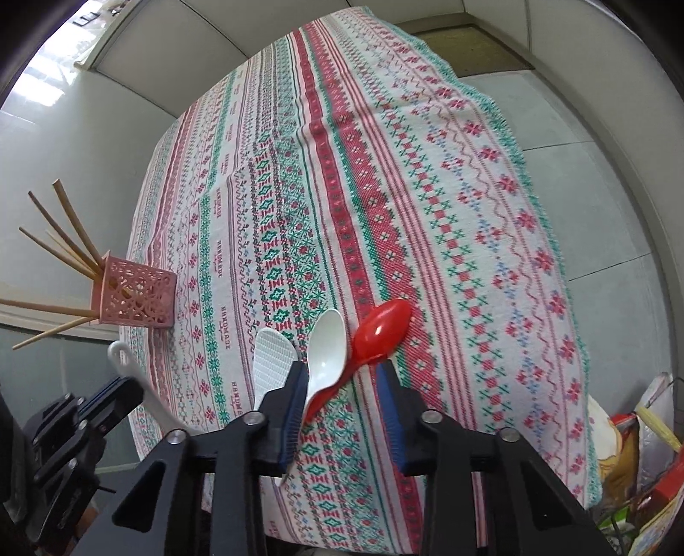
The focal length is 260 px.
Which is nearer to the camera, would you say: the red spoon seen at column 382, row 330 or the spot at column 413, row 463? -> the spot at column 413, row 463
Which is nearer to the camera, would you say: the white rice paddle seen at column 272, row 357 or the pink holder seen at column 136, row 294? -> the white rice paddle
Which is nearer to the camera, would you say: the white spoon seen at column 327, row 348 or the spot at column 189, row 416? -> the white spoon seen at column 327, row 348
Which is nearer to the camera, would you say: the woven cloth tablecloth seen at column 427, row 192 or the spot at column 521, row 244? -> the spot at column 521, row 244
